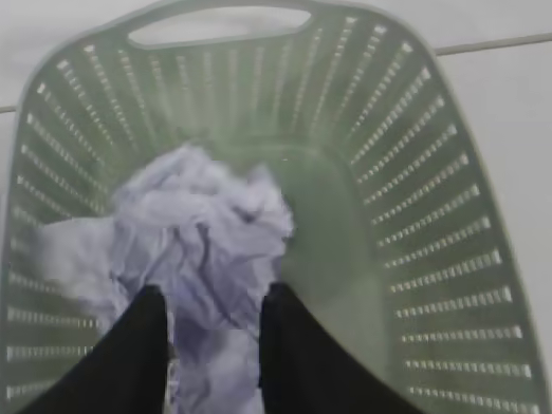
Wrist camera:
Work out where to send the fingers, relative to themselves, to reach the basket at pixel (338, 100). 5.9 centimeters right, 1.5 centimeters up, 12.4 centimeters forward.
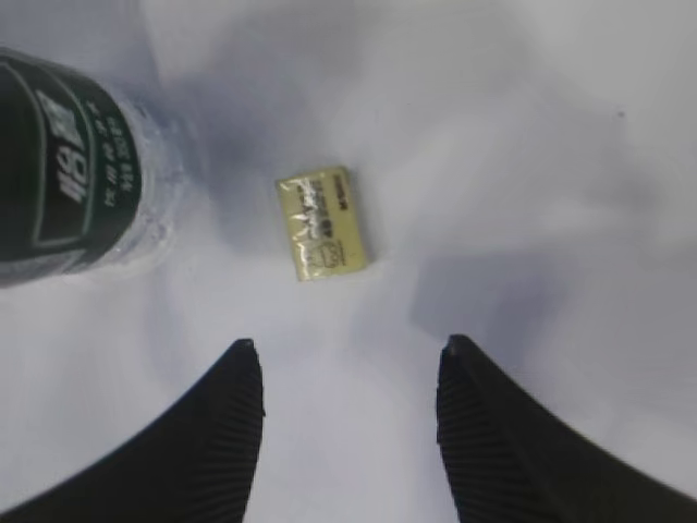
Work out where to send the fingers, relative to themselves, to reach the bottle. 6.0 centimeters left, 3.6 centimeters up, 2.6 centimeters forward.
